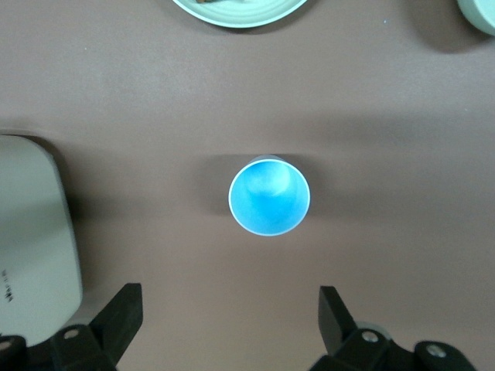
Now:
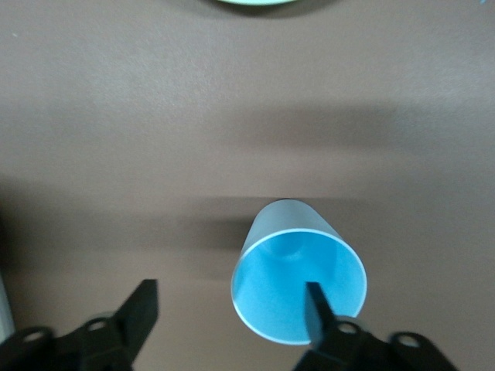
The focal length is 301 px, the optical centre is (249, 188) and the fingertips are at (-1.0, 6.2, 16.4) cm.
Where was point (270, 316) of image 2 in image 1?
[256, 224]
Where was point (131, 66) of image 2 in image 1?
[160, 67]
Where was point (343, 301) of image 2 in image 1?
[297, 213]
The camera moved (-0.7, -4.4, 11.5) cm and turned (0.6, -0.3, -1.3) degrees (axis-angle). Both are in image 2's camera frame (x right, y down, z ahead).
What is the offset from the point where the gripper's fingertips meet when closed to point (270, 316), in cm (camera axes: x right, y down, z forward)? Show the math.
Same point in image 1: (256, 224)
Lens distortion: small
Without the rotation = (256, 224) rotated by (-0.6, 0.3, 1.3) degrees = (257, 227)
Shift in y = 227 - 316 = -89 px
Pixels from centre = 227 - 188 = 39 px
Depth = (focal length * move down - pixels from centre * move ahead) / shift = (301 * (-4.4) - 39 * 11.5) / (-89) = (-1324.4 - 448.5) / (-89) = -1772.9 / (-89) = 19.9 cm
Right of the camera = (x - centre x) * depth / focal length = (270 - 249) * 19.9 / 301 = 1.4 cm
Down from the camera = (y - centre y) * depth / focal length = (316 - 188) * 19.9 / 301 = 8.5 cm
Offset = (right, down, depth) - fingertips = (1.4, 8.5, 19.9) - (-1.0, 6.2, 16.4) = (2.4, 2.3, 3.5) cm
Between the fingers? no
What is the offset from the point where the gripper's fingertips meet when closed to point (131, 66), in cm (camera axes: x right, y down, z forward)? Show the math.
Same point in image 1: (160, 67)
Lens distortion: small
Without the rotation = (160, 67) rotated by (-0.6, 0.3, 1.3) degrees = (165, 69)
Shift in x = 165 - 131 = 34 px
Pixels from centre = 165 - 249 = -84 px
Depth = (focal length * move right - pixels from centre * move ahead) / shift = (301 * (-0.7) - (-84) * 11.5) / 34 = (-210.7 - (-966)) / 34 = 755.3 / 34 = 22.2 cm
Right of the camera: about -8.9 cm
Down from the camera: about -9.2 cm
Offset = (right, down, depth) - fingertips = (-8.9, -9.2, 22.2) - (-1.0, 6.2, 16.4) = (-7.9, -15.4, 5.8) cm
Between the fingers? no
